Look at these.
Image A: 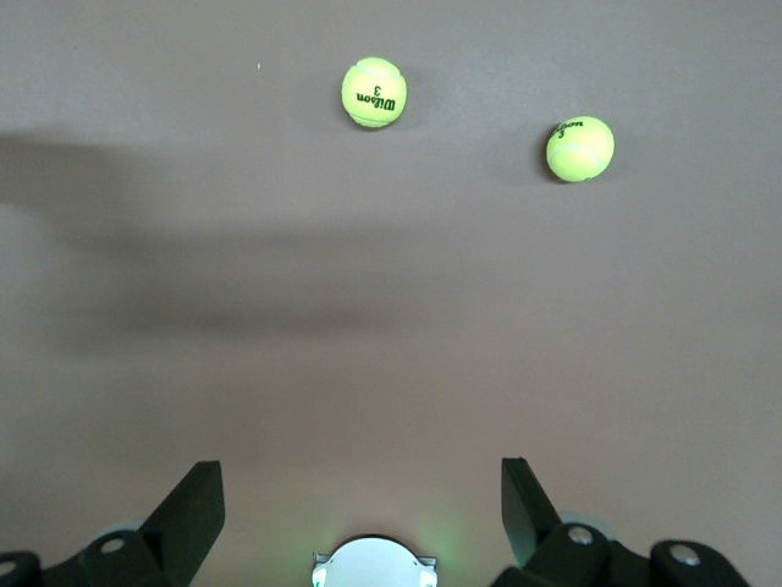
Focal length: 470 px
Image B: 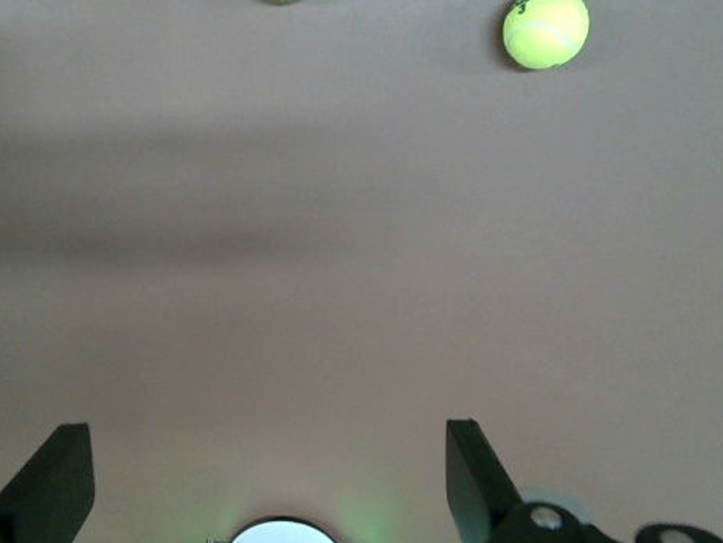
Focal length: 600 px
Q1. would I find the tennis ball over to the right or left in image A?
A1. right

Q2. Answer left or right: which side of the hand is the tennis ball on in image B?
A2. right

